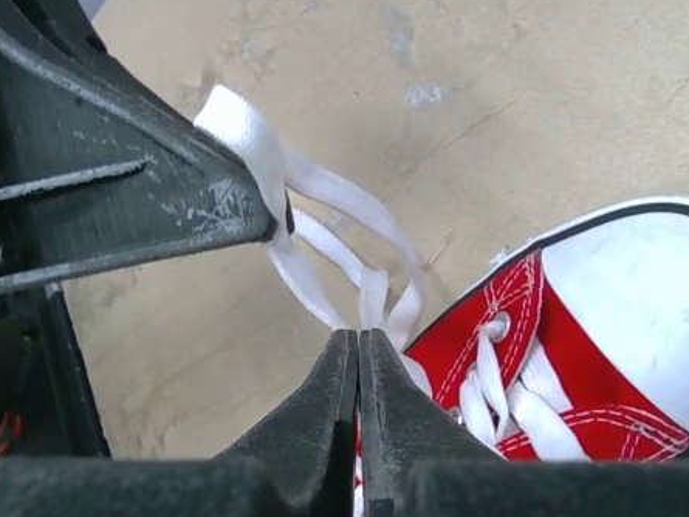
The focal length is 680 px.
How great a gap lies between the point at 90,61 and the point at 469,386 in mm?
139

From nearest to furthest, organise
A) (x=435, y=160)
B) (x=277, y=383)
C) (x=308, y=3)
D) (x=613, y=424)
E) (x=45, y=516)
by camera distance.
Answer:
(x=45, y=516) < (x=613, y=424) < (x=435, y=160) < (x=277, y=383) < (x=308, y=3)

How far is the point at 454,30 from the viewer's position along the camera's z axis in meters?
0.294

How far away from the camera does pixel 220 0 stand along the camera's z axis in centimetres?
42.3

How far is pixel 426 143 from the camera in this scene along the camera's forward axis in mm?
285

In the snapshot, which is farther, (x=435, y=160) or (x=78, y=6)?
(x=435, y=160)

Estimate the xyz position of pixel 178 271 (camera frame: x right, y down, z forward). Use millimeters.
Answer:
(-90, 7, 369)

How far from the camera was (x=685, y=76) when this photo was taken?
0.223 m

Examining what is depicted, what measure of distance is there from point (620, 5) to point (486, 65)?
5.5cm

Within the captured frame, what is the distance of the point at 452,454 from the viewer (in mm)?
78

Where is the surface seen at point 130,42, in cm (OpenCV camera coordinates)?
(-15.0, -15.2, 48.2)

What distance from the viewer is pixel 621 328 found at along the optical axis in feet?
0.551

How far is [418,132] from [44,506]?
269 millimetres

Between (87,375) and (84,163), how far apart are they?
259 mm

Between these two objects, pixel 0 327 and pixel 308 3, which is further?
pixel 0 327

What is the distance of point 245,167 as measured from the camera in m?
0.158

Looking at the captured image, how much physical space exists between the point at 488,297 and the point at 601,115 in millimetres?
84

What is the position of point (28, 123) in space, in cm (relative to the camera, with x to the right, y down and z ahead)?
(-8.0, -3.4, 17.2)

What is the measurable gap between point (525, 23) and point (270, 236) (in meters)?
0.169

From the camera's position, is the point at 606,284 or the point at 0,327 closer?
the point at 606,284

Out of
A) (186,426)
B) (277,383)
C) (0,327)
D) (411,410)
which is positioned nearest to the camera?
(411,410)

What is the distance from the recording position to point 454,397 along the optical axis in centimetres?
20.7

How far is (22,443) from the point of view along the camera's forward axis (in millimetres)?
398
